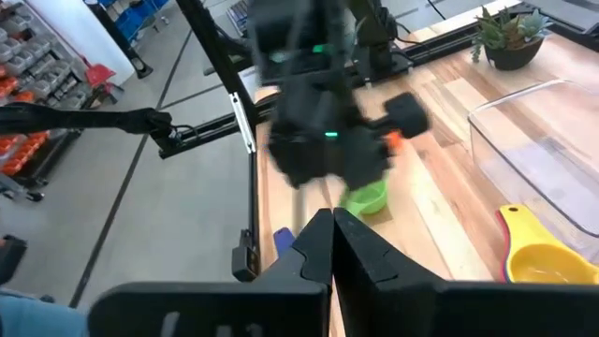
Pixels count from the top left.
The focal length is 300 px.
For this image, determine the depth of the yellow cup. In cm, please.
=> around 34.2 cm
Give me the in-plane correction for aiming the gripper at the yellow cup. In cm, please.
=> right by 26.2 cm, down by 16.3 cm
